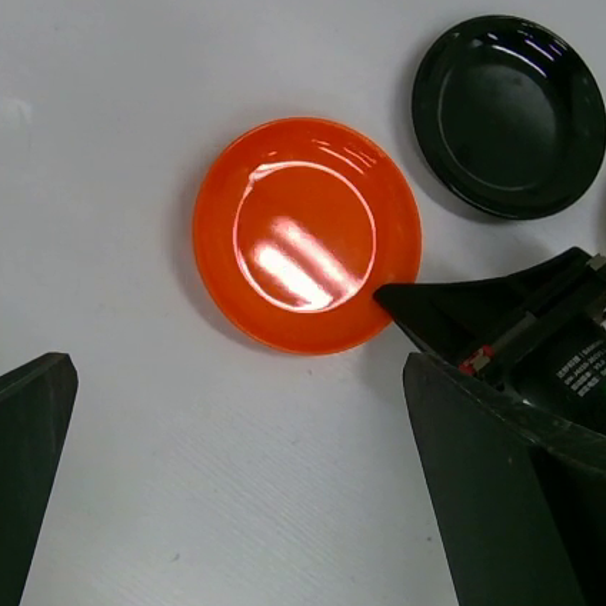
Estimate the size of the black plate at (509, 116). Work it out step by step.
Real size ≈ 14.8 cm
Edges: (435, 43), (584, 191)
Apparent size = √((584 − 435)² + (191 − 43)²) = 210 px
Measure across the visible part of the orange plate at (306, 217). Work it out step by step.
Real size ≈ 14.9 cm
Edges: (247, 332), (364, 137)
Apparent size = √((364 − 247)² + (332 − 137)²) = 227 px
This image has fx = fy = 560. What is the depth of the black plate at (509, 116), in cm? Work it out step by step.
Depth = focal length × real size / apparent size = 560 × 14.8 / 210 = 39.5 cm
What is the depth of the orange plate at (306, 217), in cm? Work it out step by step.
Depth = focal length × real size / apparent size = 560 × 14.9 / 227 = 36.8 cm
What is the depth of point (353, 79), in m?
0.387
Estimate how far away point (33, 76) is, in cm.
34.9
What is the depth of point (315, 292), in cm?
36.1
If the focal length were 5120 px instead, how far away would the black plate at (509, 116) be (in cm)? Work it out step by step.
Depth = focal length × real size / apparent size = 5120 × 14.8 / 210 = 360.8 cm
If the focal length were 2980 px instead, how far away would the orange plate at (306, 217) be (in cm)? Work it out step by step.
Depth = focal length × real size / apparent size = 2980 × 14.9 / 227 = 195.6 cm
